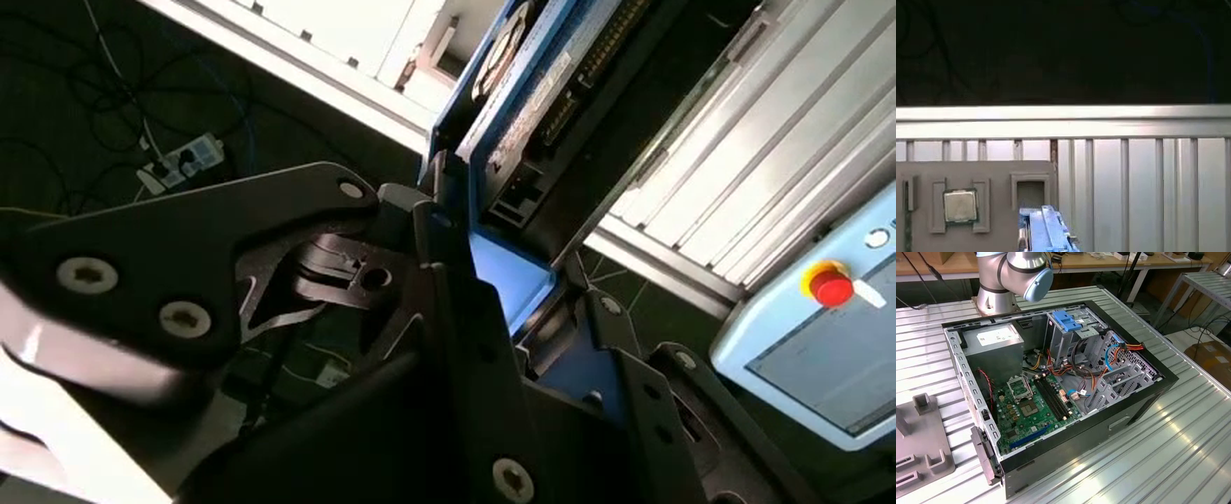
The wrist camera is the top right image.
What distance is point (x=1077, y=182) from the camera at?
46.1 centimeters
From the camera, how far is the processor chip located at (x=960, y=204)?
42.2 centimeters
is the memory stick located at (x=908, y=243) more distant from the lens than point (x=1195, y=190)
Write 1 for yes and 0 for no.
0
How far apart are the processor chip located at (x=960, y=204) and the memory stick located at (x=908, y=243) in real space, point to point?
7.0 centimeters
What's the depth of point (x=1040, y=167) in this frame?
44.8 centimeters
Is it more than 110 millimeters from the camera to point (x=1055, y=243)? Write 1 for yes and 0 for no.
1
